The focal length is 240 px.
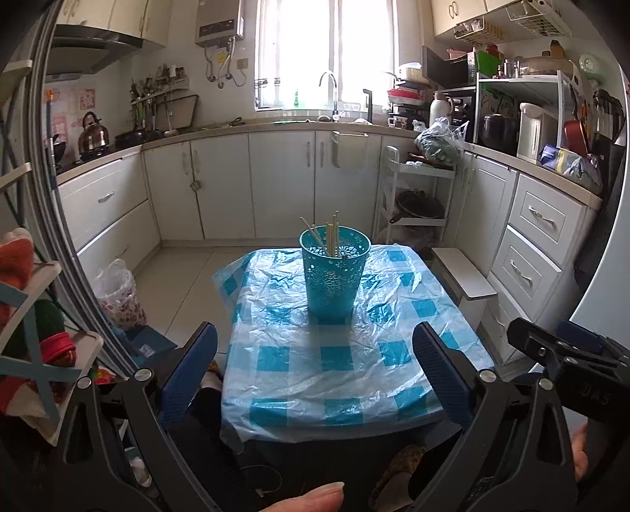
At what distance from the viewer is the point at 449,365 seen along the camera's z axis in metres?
0.076

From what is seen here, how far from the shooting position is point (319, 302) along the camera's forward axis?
0.473m

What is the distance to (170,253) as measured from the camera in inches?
58.83

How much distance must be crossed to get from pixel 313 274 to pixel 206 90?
1.844m

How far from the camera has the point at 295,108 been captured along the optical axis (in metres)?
1.592

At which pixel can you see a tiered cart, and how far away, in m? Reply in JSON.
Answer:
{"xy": [418, 222], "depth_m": 1.194}

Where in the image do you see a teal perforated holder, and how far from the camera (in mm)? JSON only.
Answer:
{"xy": [335, 275], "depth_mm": 422}

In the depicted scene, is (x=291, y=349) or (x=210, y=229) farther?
(x=210, y=229)

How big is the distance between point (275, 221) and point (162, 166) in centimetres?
83.6

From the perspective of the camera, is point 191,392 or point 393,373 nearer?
point 191,392

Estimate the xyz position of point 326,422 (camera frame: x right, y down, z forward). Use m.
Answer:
(0.019, 0.240, 0.292)

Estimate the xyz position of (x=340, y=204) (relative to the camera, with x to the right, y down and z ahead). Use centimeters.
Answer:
(16.1, -30.9, 141.8)

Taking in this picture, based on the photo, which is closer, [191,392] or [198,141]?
[191,392]

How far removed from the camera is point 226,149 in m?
1.231

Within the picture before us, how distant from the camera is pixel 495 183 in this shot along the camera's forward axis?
0.771 metres

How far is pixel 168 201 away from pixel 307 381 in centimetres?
149.6

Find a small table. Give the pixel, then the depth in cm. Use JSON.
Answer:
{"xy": [275, 394], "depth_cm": 33.4}

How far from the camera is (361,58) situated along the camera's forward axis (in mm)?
1408

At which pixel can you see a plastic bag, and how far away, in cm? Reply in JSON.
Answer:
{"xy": [117, 291], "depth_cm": 76.3}

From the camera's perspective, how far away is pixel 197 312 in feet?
3.493

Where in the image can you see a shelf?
(35, 338)

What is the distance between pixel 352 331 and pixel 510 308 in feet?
2.365
